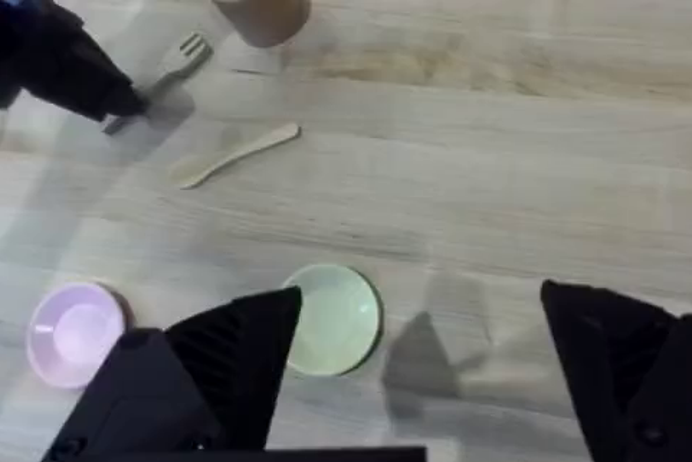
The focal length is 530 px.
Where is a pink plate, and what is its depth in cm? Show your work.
Pixel: (75, 330)
Endpoints: (42, 376), (102, 287)
Span in the image = √((102 − 42)² + (376 − 287)²) = 107 px
True span ≈ 7.8 cm
Distance from the camera = focal length × true span / span in the image = 530 × 7.8 / 107 = 38.6 cm
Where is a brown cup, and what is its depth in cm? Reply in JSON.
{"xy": [268, 20], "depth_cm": 40.1}
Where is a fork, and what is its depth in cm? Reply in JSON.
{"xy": [190, 52], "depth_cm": 43.8}
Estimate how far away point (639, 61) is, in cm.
38.4
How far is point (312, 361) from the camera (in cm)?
37.0
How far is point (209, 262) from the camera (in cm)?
40.3
